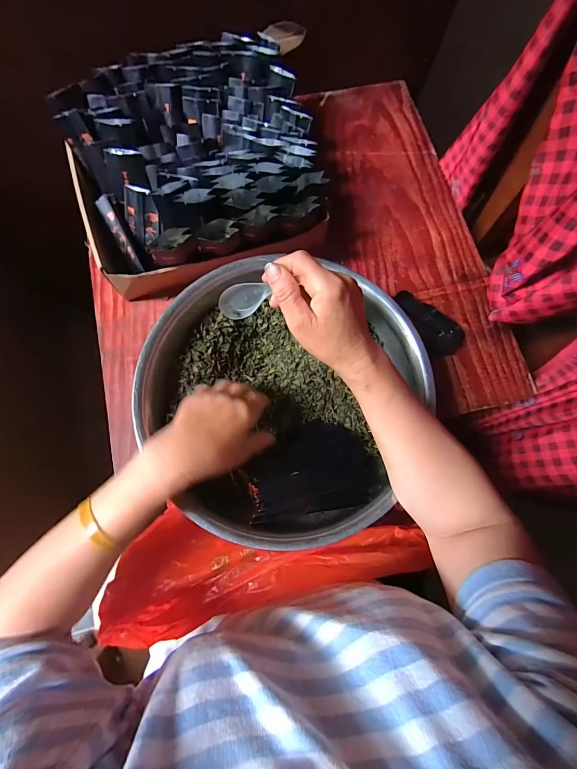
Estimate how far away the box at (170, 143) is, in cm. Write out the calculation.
Edge pixels: (75, 197), (312, 127)
True size ≈ 36.1 cm
Size in the image = √((312 - 75)² + (197 - 127)²) = 247 px
Focal length ≈ 340 px
Depth = focal length · true size / size in the image = 340 · 36.1 / 247 = 49.7 cm
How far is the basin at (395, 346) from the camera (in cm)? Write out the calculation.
Edge pixels: (130, 402), (436, 402)
True size ≈ 38.6 cm
Size in the image = 436 - 130 = 306 px
Depth = focal length · true size / size in the image = 340 · 38.6 / 306 = 42.9 cm
